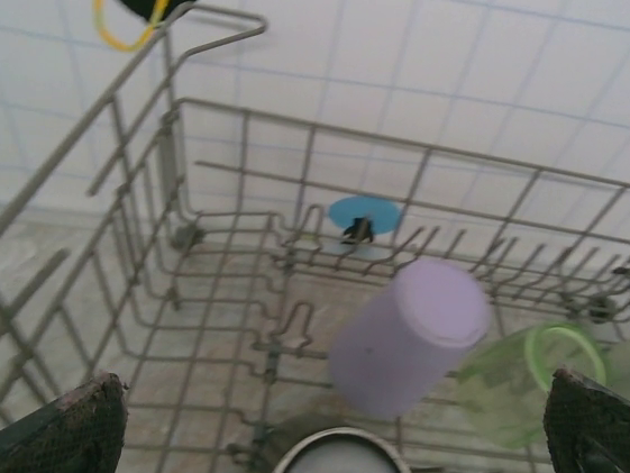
Determine the distance from the surface at (414, 132) to the surface at (30, 221). Answer in a sentence. -> The straight-line distance between the surface at (414, 132) and the surface at (30, 221) is 42.0 cm.
How far into the scene is the surface at (30, 221), counting from the camera? Answer in a sentence. -> In camera coordinates, the surface at (30, 221) has a depth of 48.2 cm.
distance camera the surface at (245, 262)
Tell me briefly. -> The surface at (245, 262) sits 47.4 cm from the camera.
How far off is the surface at (402, 144) from whoever took this picture? Answer in a sentence. -> The camera sees the surface at (402, 144) at a depth of 44.3 cm.
Estimate the distance between the camera and the surface at (550, 105). Answer in a sentence. -> By my estimate, the surface at (550, 105) is 42.7 cm from the camera.
Quick one: depth of the surface at (491, 379)? Answer in a sentence. -> The surface at (491, 379) has a depth from the camera of 32.3 cm.
How far from the camera would you say the surface at (623, 117) is? Answer in a sentence. -> The picture puts the surface at (623, 117) at a depth of 43.5 cm.
please estimate depth for the surface at (414, 132)
Answer in a sentence. -> In camera coordinates, the surface at (414, 132) has a depth of 45.0 cm.
